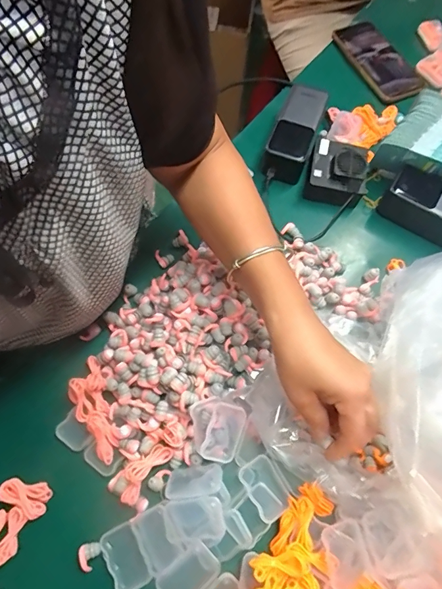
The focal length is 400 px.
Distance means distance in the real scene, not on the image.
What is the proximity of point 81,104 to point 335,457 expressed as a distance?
31.6 cm

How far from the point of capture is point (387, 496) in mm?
347

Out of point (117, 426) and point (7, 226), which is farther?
point (117, 426)

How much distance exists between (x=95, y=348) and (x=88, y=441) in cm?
9.9

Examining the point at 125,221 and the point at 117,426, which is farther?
the point at 117,426

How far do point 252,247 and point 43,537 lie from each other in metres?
0.352

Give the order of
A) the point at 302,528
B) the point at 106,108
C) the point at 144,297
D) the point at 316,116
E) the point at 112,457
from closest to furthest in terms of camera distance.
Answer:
1. the point at 106,108
2. the point at 302,528
3. the point at 112,457
4. the point at 144,297
5. the point at 316,116

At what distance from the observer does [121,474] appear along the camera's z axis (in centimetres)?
39.7

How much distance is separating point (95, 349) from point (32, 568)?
21.6 centimetres

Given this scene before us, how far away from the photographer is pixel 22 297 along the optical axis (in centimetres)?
29.1

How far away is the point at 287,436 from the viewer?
0.387 meters

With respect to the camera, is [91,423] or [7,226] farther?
[91,423]

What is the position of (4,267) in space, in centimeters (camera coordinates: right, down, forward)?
(-14.7, -1.8, 27.2)

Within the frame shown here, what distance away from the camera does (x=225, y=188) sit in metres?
0.348

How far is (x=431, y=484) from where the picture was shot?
270mm

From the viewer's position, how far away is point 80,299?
0.351 metres

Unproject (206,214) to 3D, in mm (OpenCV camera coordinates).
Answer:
(-13, -72, 362)

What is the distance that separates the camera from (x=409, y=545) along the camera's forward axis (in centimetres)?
33.0

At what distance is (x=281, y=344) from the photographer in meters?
0.320

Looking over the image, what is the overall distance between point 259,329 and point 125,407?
164 mm

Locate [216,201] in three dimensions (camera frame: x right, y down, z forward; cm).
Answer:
(-0.4, -8.2, 35.2)

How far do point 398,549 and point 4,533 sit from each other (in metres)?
0.358

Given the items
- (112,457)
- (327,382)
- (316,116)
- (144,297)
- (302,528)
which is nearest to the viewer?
(327,382)
